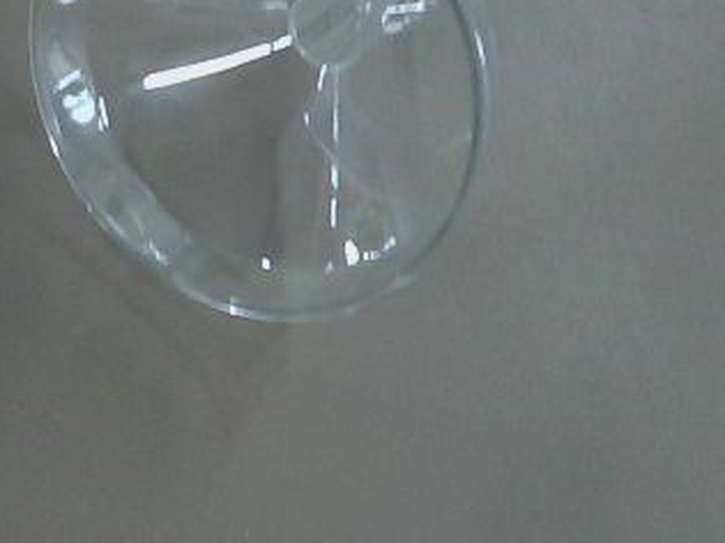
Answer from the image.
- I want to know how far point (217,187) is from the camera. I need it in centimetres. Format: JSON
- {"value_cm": 29.5}
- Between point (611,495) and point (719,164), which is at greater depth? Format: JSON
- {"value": "point (719,164)"}
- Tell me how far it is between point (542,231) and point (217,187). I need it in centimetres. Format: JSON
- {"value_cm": 9.8}
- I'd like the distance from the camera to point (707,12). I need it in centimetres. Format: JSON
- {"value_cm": 36.9}
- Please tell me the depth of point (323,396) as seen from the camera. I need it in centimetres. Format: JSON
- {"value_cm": 28.5}
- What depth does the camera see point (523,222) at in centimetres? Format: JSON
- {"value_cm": 32.1}
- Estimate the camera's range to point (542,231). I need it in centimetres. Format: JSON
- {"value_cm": 32.2}
